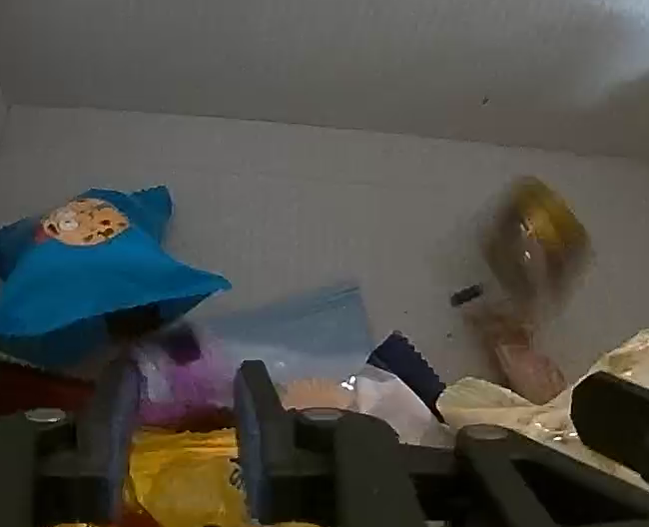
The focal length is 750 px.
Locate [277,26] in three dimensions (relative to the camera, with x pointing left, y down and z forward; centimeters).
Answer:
(1.4, -7.6, 23.2)

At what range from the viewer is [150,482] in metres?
0.161

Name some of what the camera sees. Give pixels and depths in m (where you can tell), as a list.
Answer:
- yellow packet (193, 495): 0.160 m
- blurred purple packet (183, 370)
- white cardboard box (293, 16): 0.227 m
- blue packet (93, 265): 0.186 m

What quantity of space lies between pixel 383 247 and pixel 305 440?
167mm

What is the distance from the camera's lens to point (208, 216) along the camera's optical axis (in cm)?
25.9

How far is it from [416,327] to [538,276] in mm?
48

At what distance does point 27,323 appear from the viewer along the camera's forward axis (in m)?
0.178

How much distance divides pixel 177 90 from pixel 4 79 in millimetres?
63

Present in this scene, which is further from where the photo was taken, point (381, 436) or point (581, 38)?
point (581, 38)

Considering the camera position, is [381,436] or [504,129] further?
[504,129]

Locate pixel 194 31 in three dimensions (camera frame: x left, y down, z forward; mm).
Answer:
(41, -75, 231)

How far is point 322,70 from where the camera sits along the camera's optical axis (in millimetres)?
252

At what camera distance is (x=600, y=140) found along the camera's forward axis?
0.952ft

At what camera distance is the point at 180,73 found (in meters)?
0.249

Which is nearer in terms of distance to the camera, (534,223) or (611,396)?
(611,396)

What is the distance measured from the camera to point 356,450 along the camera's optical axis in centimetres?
9.6

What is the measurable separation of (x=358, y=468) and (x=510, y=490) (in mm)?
19

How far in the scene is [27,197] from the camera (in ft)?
0.812
